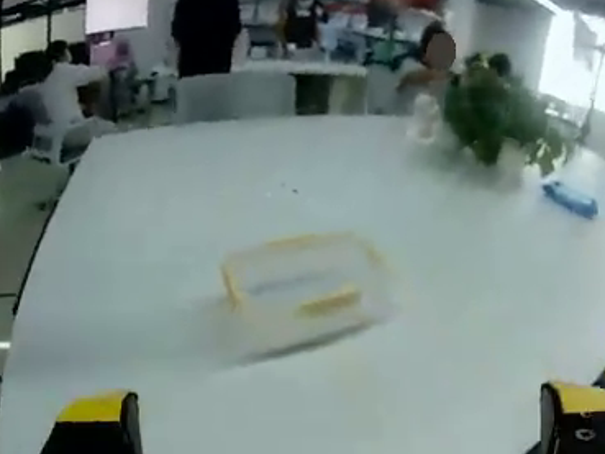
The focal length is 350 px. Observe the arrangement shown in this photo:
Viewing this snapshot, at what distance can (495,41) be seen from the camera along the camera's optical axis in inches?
185.94

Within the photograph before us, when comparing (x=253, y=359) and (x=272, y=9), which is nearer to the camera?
(x=253, y=359)

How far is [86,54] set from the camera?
2435 millimetres

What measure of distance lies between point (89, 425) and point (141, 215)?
0.573m

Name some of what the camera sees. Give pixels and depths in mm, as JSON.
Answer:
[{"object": "white desk", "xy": [463, 330], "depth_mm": 388}]

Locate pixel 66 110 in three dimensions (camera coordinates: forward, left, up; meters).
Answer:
(1.784, 1.554, 0.745)

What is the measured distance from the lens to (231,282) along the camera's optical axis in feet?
1.401

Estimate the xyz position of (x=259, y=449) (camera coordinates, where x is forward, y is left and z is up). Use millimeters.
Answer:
(261, 43, -196)

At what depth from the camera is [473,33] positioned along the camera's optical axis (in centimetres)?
493.3

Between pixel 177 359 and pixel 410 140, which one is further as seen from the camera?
pixel 410 140

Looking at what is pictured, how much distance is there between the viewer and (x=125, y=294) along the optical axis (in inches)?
16.51

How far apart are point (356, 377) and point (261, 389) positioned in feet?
0.322

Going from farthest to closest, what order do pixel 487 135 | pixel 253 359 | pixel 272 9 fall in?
pixel 272 9 > pixel 487 135 > pixel 253 359

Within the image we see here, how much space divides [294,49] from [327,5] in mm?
895

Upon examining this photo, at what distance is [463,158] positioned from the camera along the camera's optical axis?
0.979 meters

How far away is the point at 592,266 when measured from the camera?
1.666 feet

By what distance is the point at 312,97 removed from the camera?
3.977 metres

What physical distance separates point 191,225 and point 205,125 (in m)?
0.658
